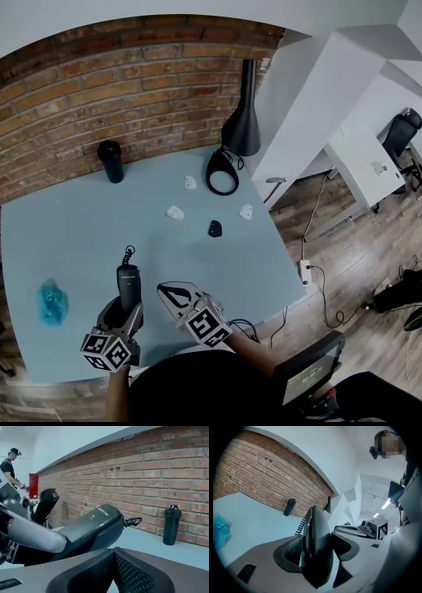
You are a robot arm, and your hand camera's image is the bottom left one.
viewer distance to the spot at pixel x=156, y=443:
21 inches
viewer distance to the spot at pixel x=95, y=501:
41 inches
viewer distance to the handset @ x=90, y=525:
6 inches
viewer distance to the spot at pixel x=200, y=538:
17 inches
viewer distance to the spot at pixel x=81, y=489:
48 inches
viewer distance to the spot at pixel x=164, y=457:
20 inches
